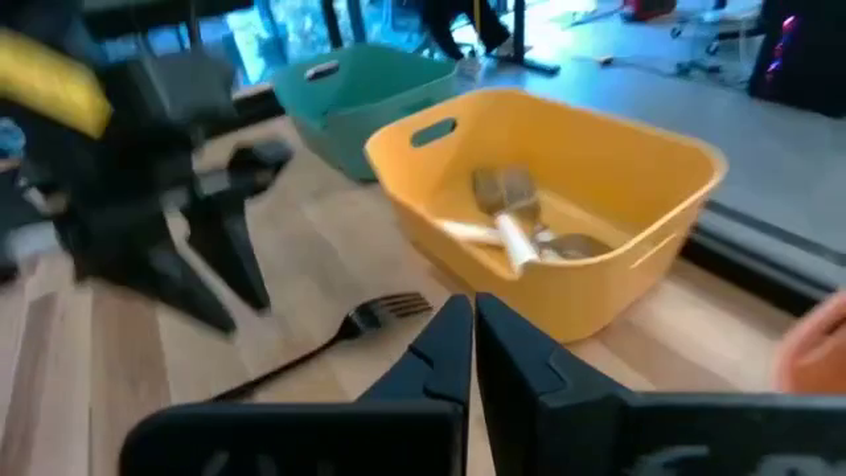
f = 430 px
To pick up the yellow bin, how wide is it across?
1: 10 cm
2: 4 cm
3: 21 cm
3
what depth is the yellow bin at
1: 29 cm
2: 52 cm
1
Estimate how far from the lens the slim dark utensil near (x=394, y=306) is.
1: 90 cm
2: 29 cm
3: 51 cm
2
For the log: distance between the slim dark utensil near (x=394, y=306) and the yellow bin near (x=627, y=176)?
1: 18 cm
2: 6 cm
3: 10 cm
1
